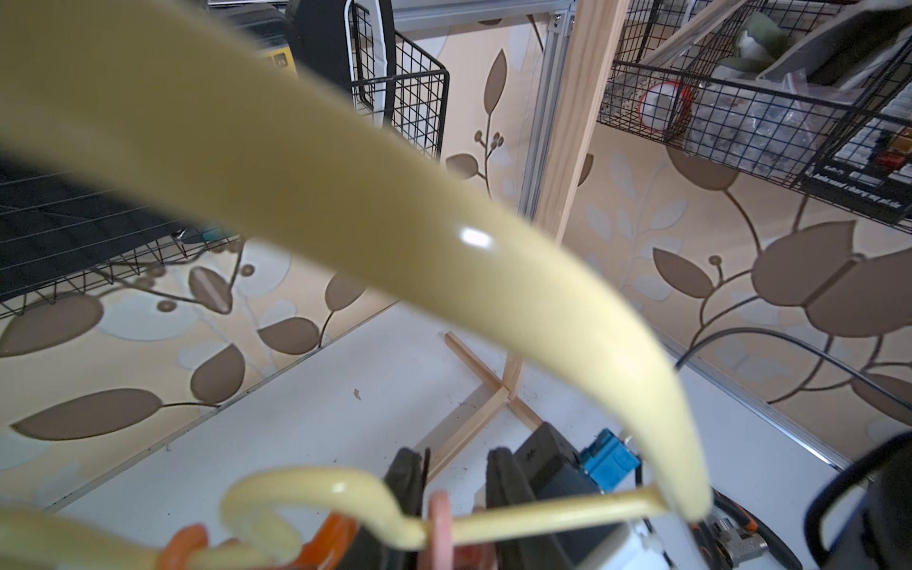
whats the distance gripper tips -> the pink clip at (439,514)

0.030 m

